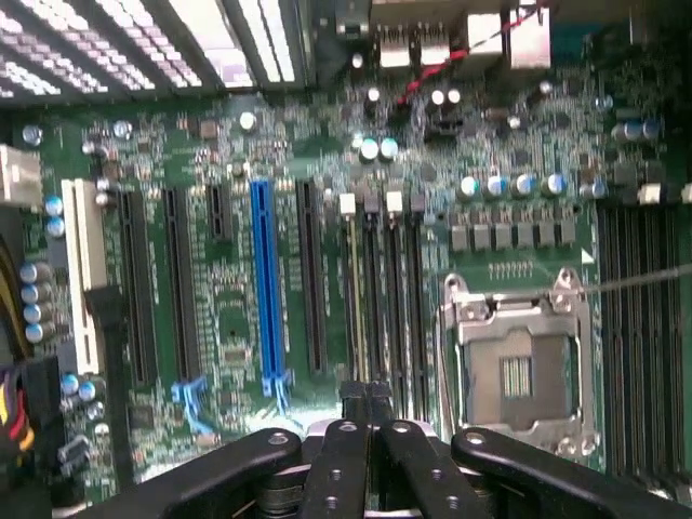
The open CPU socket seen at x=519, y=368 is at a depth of 0.204m.
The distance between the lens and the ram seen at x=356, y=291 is 0.202m.
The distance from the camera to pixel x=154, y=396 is 0.203m.
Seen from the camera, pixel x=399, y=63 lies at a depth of 0.186m.
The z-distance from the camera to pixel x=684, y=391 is 0.208m.
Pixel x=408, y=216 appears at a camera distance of 0.197m.
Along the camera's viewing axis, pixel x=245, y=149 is 0.200m out.
